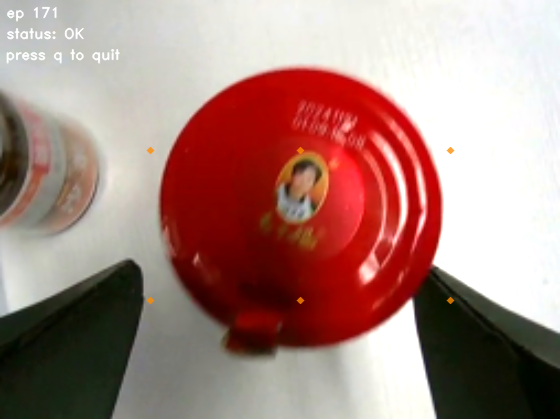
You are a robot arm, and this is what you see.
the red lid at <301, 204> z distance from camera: 4.4 in.
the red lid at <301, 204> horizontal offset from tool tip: 0.3 in to the right.
